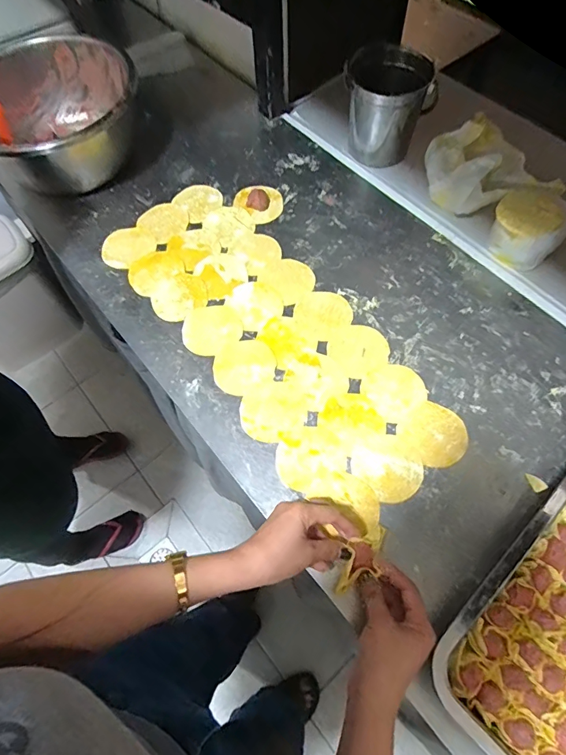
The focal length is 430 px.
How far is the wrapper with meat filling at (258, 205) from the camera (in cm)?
71.1
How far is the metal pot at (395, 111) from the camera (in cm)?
72.8
